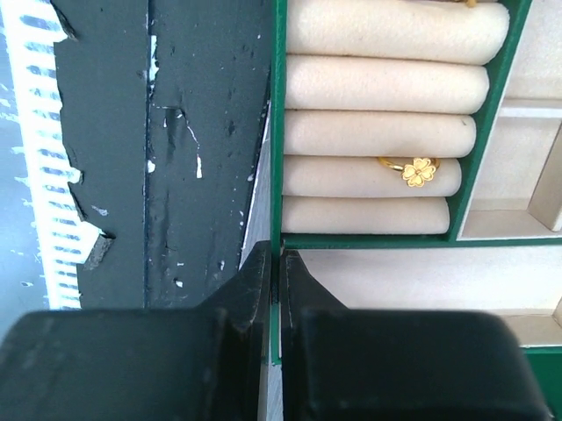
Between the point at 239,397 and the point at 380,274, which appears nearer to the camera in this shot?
the point at 239,397

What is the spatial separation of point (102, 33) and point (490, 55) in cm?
16.3

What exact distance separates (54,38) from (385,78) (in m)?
0.155

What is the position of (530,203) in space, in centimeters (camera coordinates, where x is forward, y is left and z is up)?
(15.3, -11.2, 0.3)

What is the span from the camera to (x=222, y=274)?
0.759 feet

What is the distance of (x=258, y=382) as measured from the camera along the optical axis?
2.44 inches

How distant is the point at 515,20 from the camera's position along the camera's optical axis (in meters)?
0.104

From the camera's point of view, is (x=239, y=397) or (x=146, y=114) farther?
(x=146, y=114)

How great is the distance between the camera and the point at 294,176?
12.2cm

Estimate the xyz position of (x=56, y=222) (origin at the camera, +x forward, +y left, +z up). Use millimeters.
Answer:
(210, 139, -8)

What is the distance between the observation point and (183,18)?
0.158 meters

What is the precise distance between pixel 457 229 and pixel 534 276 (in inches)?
2.44

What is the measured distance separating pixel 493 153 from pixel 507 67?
1.75 inches

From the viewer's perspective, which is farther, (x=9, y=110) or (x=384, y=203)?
(x=9, y=110)

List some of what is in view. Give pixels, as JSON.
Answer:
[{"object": "gold clover ring", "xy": [420, 169]}]

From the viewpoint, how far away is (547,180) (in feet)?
0.478

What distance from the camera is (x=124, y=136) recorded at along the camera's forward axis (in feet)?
0.602

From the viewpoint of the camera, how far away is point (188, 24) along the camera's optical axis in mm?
159
